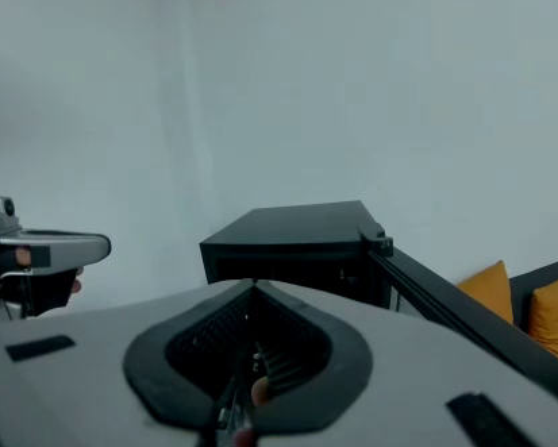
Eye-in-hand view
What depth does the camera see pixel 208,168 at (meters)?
Approx. 0.738 meters
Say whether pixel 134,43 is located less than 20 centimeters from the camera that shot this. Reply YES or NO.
NO
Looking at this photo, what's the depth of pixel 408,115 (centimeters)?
Approx. 53.5 centimeters
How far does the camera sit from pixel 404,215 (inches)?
Approx. 25.2 inches
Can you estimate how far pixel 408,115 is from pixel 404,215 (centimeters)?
Approx. 32.4 centimeters
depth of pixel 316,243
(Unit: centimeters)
Approx. 37.9 centimeters
